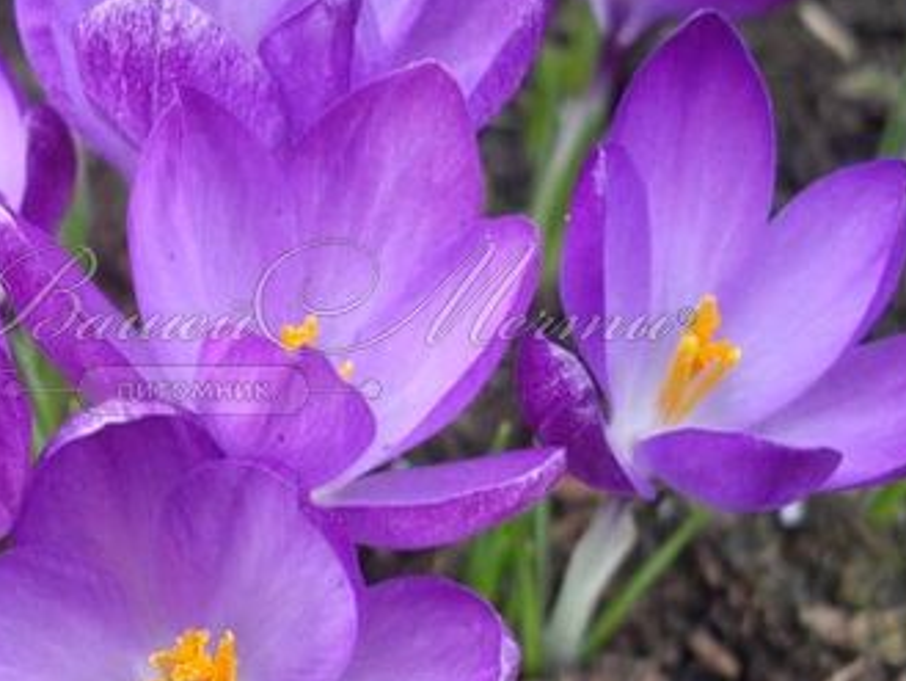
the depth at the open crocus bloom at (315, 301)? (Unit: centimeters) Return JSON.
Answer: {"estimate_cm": 30.4}
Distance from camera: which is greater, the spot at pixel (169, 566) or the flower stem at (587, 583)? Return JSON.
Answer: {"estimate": "flower stem at (587, 583)"}
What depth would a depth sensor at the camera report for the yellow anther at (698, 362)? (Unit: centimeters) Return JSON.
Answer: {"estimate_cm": 31.5}
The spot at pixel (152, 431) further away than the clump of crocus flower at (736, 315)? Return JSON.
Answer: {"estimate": false}
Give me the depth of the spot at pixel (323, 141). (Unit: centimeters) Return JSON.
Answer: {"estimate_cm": 29.2}
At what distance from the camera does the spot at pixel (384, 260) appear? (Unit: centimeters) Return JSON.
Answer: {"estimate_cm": 30.0}
